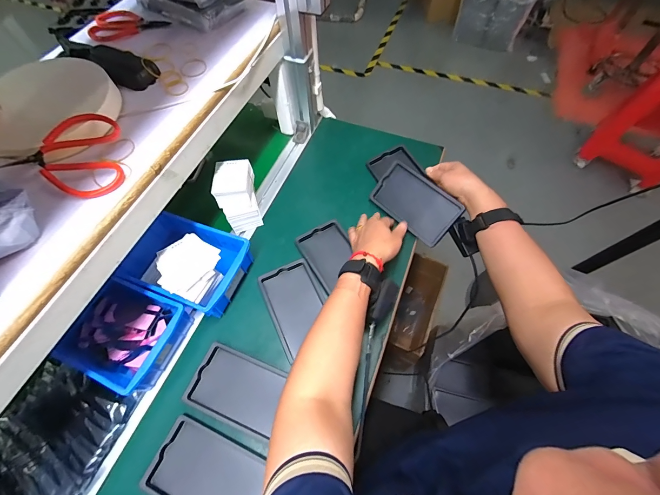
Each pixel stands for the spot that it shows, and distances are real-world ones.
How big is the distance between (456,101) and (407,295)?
4.023 ft

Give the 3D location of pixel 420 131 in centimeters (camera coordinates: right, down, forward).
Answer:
(58.3, -74.2, 193.2)

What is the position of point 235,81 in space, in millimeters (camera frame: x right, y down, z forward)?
(-140, -247, 450)

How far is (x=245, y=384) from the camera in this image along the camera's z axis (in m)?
0.45

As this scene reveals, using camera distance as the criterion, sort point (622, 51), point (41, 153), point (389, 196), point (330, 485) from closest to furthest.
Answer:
1. point (330, 485)
2. point (41, 153)
3. point (389, 196)
4. point (622, 51)

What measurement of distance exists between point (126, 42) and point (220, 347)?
505 mm

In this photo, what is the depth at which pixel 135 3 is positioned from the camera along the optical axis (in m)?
0.52

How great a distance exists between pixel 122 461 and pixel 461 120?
6.454 feet

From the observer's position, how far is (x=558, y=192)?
150.7 centimetres

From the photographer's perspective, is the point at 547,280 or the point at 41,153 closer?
the point at 41,153

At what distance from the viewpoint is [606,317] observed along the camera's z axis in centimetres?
67.8

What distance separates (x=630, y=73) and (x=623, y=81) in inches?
3.06

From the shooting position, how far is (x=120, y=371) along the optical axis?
0.46 m

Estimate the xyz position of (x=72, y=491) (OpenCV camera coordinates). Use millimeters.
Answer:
(-322, 305, 377)

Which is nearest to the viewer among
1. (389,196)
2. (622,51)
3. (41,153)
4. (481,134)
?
(41,153)

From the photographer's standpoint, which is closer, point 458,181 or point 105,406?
point 105,406

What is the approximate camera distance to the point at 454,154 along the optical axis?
72.77 inches

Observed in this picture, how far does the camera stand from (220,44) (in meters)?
0.47

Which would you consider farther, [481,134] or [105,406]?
[481,134]

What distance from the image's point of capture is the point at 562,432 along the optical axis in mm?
248

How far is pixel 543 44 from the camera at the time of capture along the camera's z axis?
198.7 centimetres

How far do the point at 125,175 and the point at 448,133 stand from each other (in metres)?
1.85

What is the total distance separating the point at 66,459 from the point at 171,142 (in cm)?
43.2
